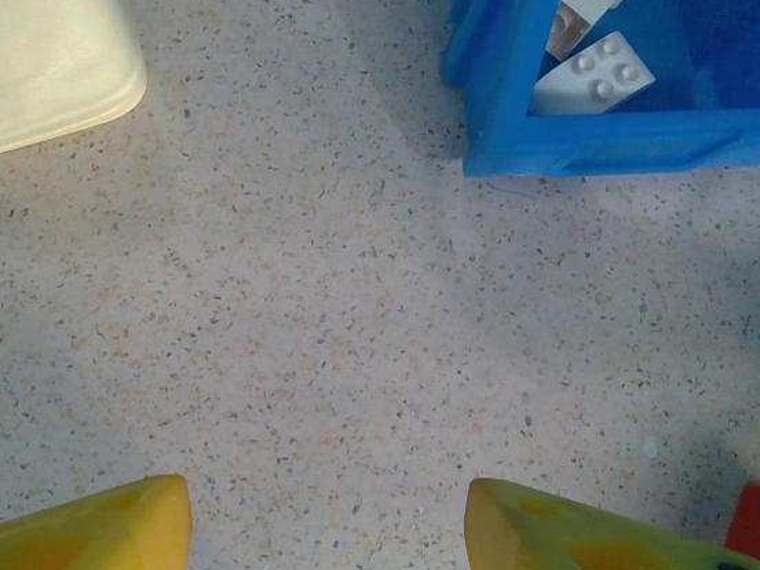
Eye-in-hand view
need to line up on the white lego located at <599, 77>, how much each way right 13.4 centimeters; up 5.6 centimeters
How far in front of the tool tip does the white lego located at <599, 77> sit along the gripper's axis, ignoring sideways offset? approx. 22.4 centimeters
